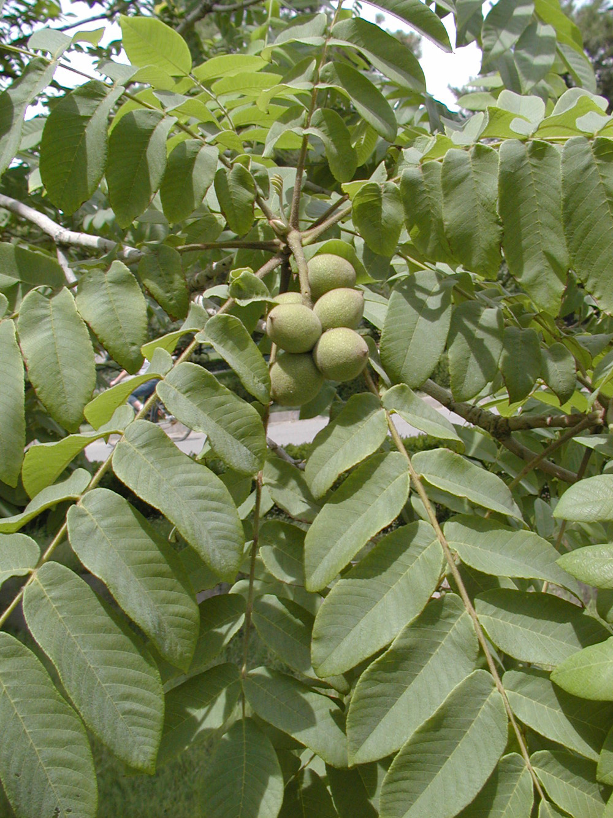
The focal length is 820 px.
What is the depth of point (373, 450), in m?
0.591
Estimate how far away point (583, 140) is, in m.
0.599
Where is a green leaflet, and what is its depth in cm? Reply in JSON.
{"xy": [97, 665], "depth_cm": 48.4}
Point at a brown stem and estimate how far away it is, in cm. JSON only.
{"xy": [460, 584], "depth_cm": 53.9}
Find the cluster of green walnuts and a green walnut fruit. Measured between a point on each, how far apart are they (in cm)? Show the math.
Cluster of green walnuts: at (317, 333), depth ≈ 63.9 cm
Green walnut fruit: at (294, 380), depth ≈ 64.2 cm
Gap across the image ≈ 4.0 cm
Depth gap = 64.2 - 63.9 = 0.3 cm
Straight-line distance = √(gap across the image² + depth gap²) = √(4.0² + 0.3²) = 4.0 cm
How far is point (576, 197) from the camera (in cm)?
59.6
